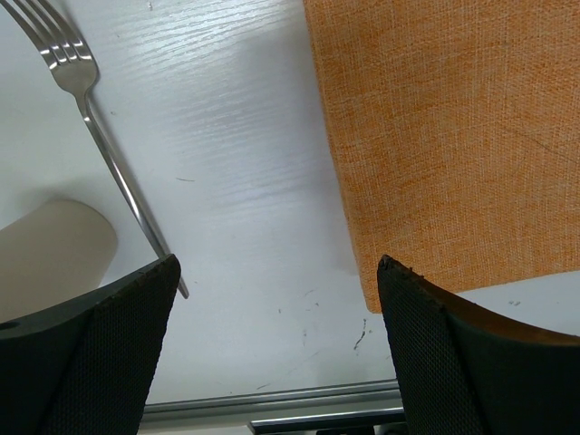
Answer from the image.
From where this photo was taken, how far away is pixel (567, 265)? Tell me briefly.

The camera sees pixel (567, 265) at a depth of 22.6 cm.

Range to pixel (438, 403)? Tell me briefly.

Pixel (438, 403) sits 8.7 cm from the camera.

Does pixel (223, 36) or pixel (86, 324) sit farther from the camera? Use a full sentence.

Of pixel (223, 36) and pixel (86, 324), the one sitting further away is pixel (223, 36).

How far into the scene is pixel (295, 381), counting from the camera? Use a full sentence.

Relative to the camera, pixel (295, 381) sits at a depth of 35.2 cm.

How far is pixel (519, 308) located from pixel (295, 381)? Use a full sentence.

The direct distance between pixel (519, 308) and pixel (295, 381) works out to 21.1 cm.

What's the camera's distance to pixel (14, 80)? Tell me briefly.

The scene depth at pixel (14, 80) is 20.3 cm.

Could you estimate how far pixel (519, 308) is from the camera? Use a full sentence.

The estimated depth of pixel (519, 308) from the camera is 28.3 cm.

